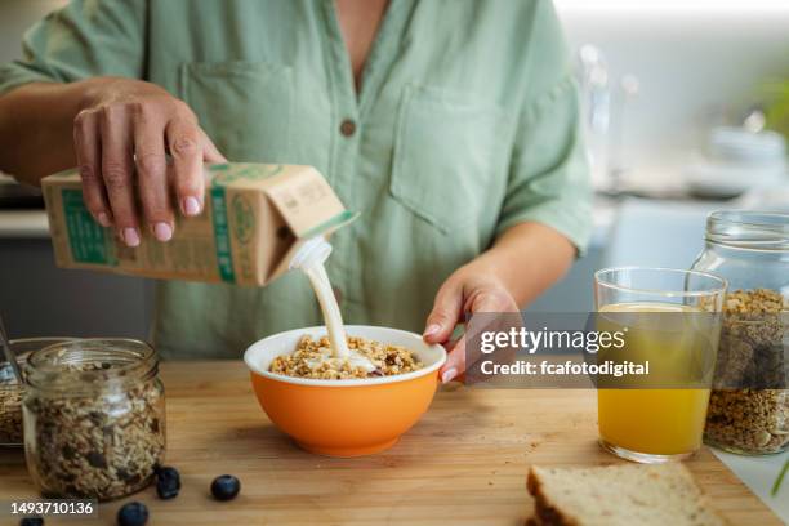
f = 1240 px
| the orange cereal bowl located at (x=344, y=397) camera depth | 85.0 cm. |
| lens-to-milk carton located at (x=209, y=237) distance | 80.3 cm. |
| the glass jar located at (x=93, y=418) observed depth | 78.9 cm. |
